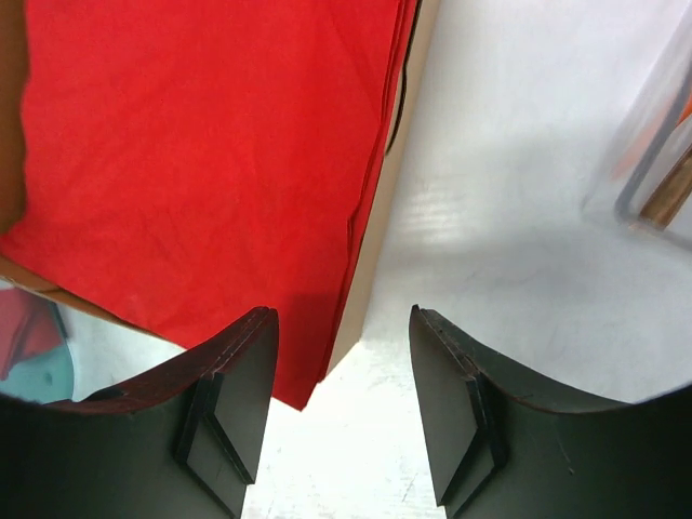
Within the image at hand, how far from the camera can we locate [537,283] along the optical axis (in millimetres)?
195

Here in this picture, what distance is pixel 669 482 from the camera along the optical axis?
3.8 cm

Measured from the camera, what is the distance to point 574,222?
0.617 ft

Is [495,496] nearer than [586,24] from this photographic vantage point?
Yes

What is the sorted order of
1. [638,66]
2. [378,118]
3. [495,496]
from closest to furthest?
[495,496], [378,118], [638,66]

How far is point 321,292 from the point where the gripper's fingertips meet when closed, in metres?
0.011

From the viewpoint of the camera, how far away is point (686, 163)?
16.2cm

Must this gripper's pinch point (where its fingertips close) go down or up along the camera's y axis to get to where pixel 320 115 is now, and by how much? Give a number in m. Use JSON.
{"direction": "up", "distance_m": 0.071}

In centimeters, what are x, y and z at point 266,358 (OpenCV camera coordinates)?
(-2.4, 3.1, 13.3)

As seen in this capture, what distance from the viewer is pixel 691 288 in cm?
17.8

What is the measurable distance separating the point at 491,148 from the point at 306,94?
9.0 cm

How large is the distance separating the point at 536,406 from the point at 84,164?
24.3cm

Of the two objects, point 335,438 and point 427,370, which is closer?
point 427,370

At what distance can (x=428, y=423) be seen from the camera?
0.397 ft

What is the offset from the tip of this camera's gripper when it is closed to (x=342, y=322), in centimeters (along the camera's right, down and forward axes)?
(0.2, 0.6, 1.2)

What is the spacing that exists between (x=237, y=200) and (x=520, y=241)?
0.128m

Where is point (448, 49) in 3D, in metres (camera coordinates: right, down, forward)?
(0.048, -0.096, 0.195)

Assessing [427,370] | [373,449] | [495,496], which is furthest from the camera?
[373,449]

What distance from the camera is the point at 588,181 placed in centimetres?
18.5

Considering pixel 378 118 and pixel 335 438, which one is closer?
pixel 378 118

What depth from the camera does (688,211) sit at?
0.576 feet

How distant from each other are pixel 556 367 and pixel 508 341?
2.4 centimetres

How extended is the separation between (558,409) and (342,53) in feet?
0.444

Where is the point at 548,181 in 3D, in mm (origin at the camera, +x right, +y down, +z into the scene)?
(92, -34, 189)

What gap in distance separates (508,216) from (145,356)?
0.728ft

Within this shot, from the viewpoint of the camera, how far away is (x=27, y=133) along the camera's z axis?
231mm

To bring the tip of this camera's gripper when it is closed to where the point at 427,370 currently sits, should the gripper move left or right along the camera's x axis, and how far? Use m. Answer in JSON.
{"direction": "right", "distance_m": 0.027}
